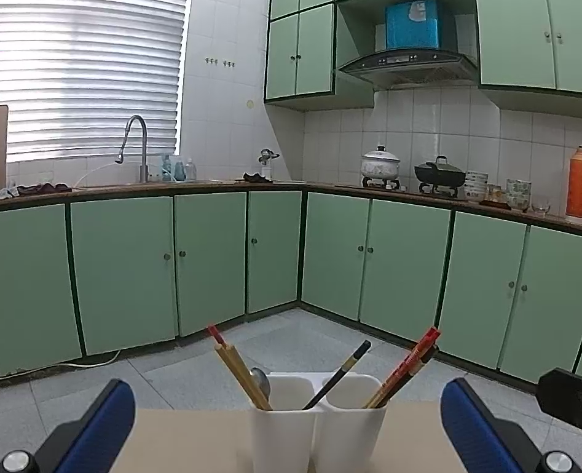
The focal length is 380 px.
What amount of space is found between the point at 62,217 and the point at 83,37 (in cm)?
113.1

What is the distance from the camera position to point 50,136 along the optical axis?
167.5 cm

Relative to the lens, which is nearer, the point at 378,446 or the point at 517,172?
the point at 378,446

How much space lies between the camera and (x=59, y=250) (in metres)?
1.33

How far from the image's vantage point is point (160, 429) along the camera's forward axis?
46.3cm

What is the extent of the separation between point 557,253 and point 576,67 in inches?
32.90

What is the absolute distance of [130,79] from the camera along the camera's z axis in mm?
1941

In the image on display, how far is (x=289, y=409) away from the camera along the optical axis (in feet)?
1.34

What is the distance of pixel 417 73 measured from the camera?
194.6 centimetres

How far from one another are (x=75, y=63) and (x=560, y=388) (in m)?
2.28

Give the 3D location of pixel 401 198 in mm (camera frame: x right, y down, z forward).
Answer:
(545, -193, 1816)

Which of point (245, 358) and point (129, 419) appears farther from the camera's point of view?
point (245, 358)

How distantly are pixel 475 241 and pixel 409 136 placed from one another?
3.376 feet

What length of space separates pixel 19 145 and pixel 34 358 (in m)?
1.08

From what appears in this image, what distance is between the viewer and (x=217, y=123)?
7.876 ft

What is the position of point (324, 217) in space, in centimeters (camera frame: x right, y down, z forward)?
(19.5, -11.2, 219.1)

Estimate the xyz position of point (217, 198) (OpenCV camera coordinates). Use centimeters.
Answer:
(-35.8, -19.1, 184.1)

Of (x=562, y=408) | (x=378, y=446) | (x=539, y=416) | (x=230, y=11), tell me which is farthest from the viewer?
(x=230, y=11)

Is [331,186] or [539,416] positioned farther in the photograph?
[331,186]

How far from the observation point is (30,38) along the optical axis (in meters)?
1.46

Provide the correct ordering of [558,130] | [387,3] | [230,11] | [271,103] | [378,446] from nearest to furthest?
[378,446], [558,130], [387,3], [230,11], [271,103]

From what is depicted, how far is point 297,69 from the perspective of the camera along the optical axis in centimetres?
237.2

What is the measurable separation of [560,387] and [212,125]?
2.48 m
